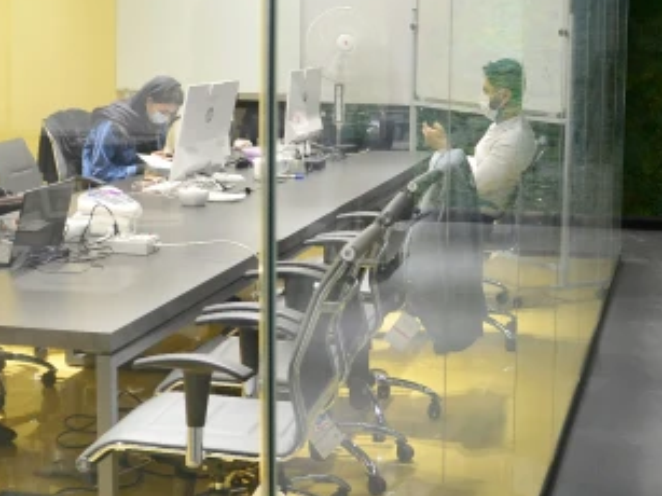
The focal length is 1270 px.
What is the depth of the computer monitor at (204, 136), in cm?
218.9
